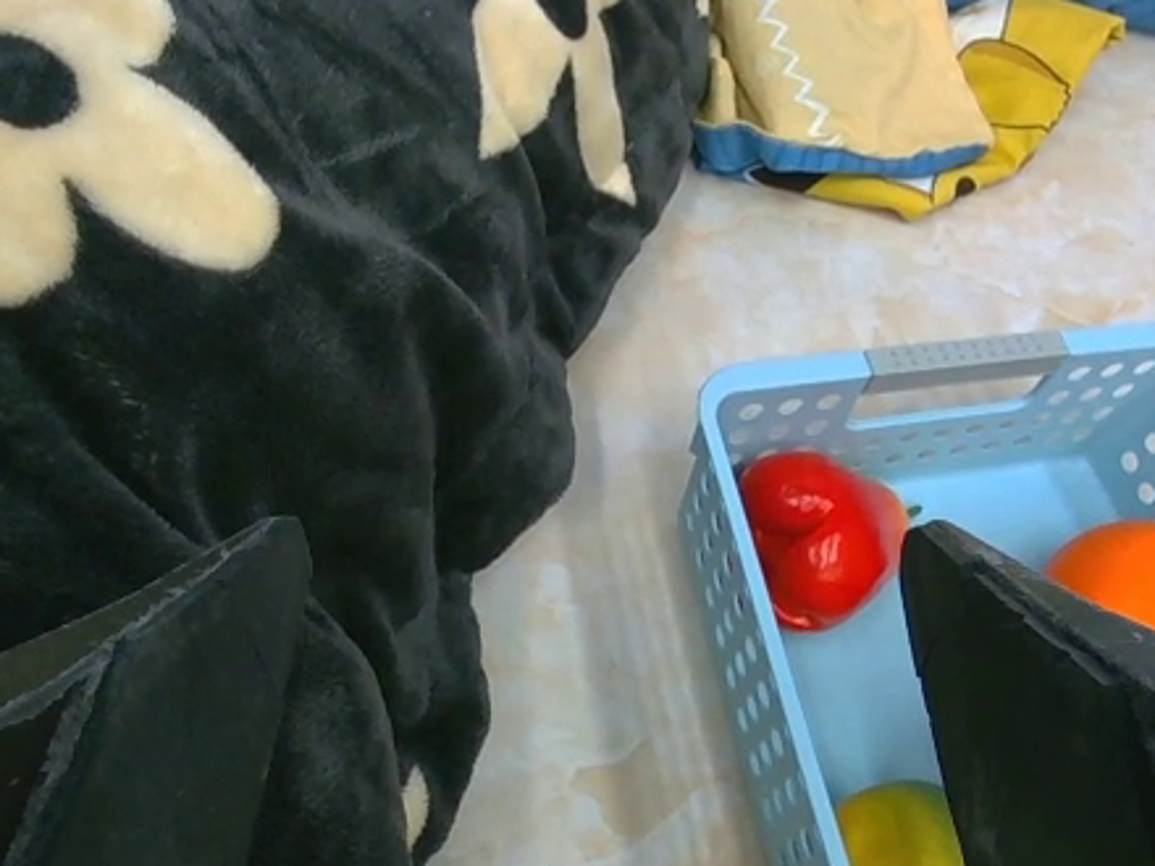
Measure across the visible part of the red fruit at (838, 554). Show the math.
True size ≈ 5.7 cm
Edges: (808, 452), (855, 610)
Apparent size = √((855 − 808)² + (610 − 452)²) = 165 px
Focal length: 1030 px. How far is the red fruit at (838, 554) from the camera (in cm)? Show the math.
Distance from the camera = focal length × true size / apparent size = 1030 × 5.7 / 165 = 35.6 cm
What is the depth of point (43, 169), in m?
0.200
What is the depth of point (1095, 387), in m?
0.395
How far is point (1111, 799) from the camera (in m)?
0.088
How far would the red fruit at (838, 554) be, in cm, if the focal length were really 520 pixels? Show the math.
Distance from the camera = focal length × true size / apparent size = 520 × 5.7 / 165 = 18.0 cm
